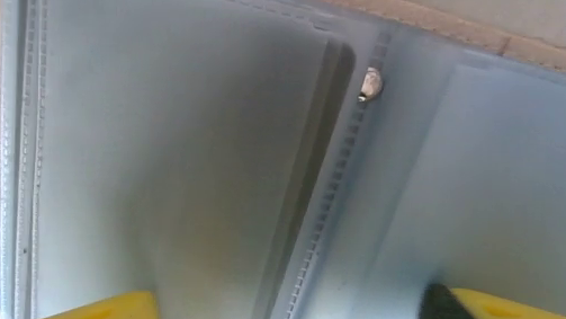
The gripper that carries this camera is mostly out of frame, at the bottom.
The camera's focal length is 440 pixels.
Q: how far from the card holder at 214,133 are the gripper tips right now
(Unit: cm) Tell me briefly.
A: The gap is 4.1 cm.
